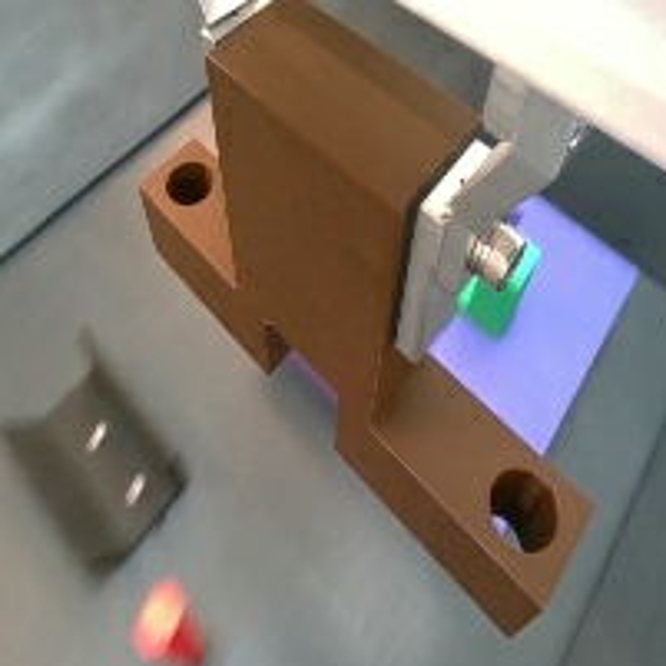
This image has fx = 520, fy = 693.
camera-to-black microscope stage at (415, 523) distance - not in the image
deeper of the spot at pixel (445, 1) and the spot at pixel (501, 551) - the spot at pixel (501, 551)
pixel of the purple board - (578, 336)
